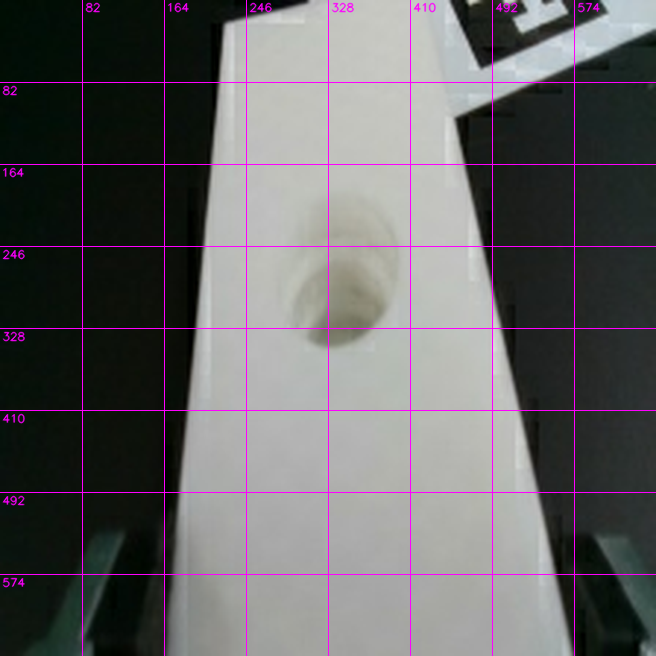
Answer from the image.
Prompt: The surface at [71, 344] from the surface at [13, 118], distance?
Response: 0.100 meters

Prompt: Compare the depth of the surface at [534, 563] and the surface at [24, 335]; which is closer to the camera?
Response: the surface at [534, 563]

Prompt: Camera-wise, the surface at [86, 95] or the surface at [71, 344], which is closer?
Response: the surface at [71, 344]

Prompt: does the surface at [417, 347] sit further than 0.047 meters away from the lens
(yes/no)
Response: yes

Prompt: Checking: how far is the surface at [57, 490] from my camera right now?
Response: 0.123 meters

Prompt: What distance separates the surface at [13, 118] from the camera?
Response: 0.202 meters

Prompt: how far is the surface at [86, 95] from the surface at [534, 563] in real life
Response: 0.204 meters

